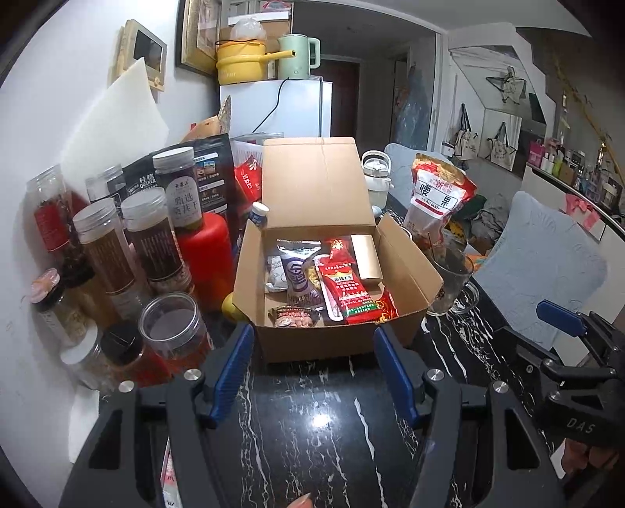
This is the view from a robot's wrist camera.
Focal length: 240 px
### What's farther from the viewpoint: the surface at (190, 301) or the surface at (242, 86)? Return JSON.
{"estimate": "surface at (242, 86)"}

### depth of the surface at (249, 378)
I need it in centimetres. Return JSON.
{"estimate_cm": 30.0}

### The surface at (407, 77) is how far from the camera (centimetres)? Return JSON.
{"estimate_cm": 171.2}

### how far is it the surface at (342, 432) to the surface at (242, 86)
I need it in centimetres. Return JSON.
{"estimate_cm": 118.2}

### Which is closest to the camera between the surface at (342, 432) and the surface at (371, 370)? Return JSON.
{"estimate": "surface at (342, 432)"}

